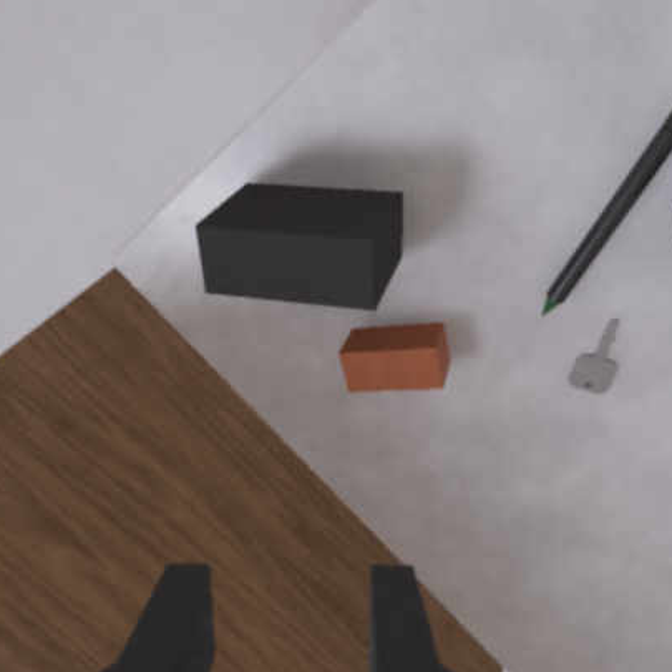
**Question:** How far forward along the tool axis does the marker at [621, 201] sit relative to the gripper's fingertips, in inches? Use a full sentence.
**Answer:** The gripper's remaining advance to be level with the marker at [621, 201] is 10.7 inches.

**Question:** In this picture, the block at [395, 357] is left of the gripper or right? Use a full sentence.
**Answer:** Compared with the jaws, the block at [395, 357] is off to the right.

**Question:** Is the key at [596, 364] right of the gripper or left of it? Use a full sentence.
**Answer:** From the hand's current position, the key at [596, 364] is to the right.

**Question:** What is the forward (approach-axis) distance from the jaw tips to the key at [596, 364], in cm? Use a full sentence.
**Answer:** The forward distance from the fingertips along the tool axis to the key at [596, 364] is 30.5 centimeters.

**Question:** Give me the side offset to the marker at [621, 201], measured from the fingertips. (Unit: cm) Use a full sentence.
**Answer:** The left/right gap between the gripper fingers and the marker at [621, 201] measures 16.5 centimeters right.

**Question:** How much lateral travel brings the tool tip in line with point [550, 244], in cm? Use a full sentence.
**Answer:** The left/right gap between the gripper fingers and point [550, 244] measures 13.6 centimeters right.

